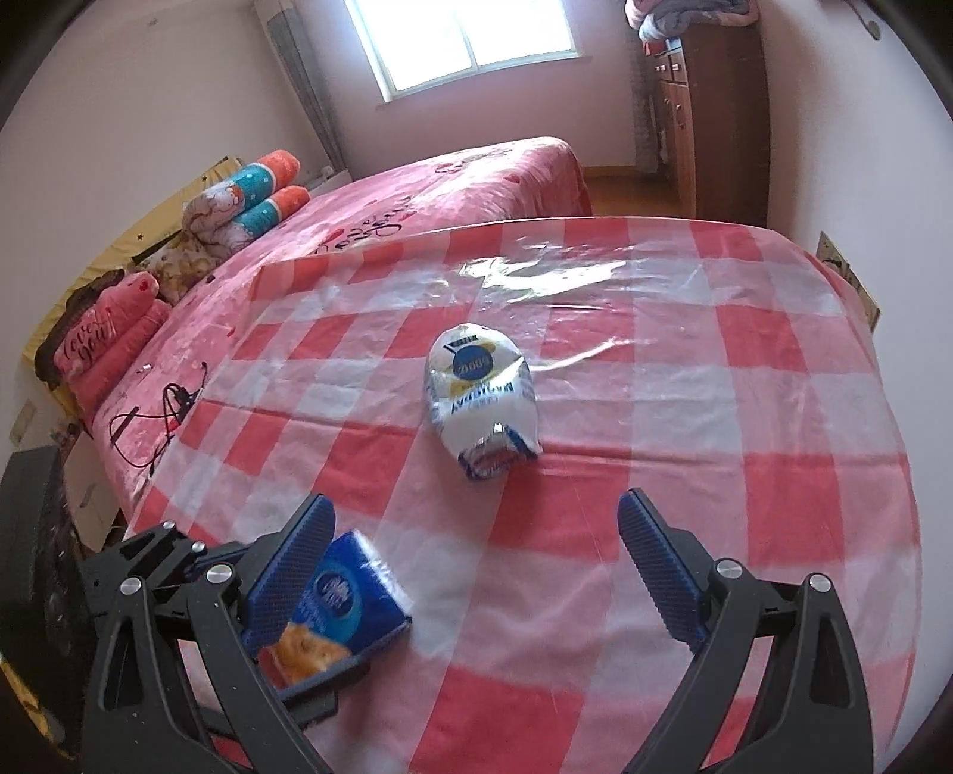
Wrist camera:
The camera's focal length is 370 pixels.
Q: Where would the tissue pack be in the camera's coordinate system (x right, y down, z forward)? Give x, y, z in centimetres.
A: (-6.4, 9.7, 13.2)
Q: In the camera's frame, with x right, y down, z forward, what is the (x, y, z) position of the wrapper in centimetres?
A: (0.0, 0.3, 17.5)
